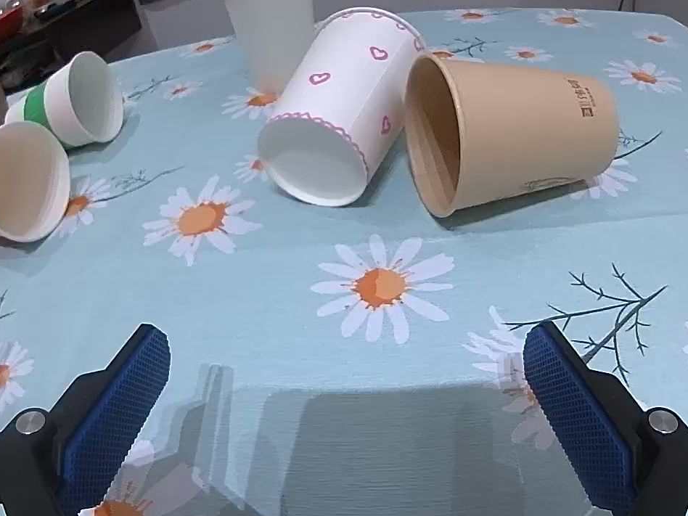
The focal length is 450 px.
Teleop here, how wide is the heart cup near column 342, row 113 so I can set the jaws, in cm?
5.6 centimeters
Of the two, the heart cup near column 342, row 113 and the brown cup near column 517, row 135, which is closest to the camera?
the brown cup
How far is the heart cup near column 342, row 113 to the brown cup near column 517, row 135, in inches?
2.8 inches
